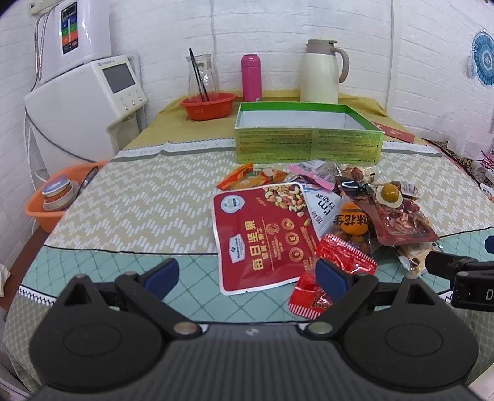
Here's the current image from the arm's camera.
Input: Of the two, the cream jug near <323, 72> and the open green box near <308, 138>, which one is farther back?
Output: cream jug
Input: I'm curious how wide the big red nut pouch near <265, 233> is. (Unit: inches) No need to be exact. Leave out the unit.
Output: 4
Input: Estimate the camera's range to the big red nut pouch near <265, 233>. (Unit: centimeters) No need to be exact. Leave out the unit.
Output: 24
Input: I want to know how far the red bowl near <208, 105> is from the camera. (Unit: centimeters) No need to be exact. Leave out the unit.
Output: 62
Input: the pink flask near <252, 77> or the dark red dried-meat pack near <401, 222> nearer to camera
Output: dark red dried-meat pack
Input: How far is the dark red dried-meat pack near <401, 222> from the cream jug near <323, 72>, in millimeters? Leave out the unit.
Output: 582
